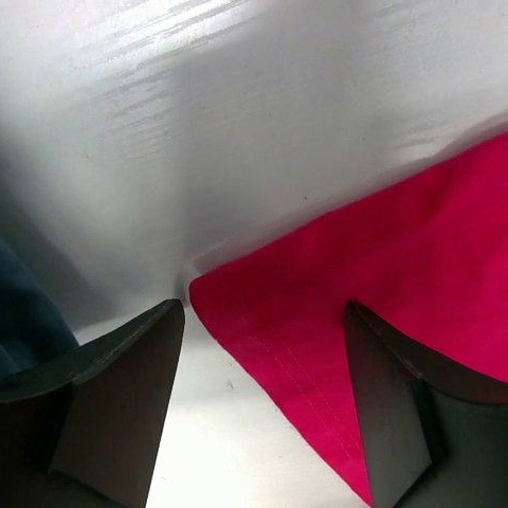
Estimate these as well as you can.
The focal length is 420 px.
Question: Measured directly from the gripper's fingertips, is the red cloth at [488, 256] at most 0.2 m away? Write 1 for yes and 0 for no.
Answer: 1

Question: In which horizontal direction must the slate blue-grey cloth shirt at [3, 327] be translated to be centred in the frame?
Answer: right

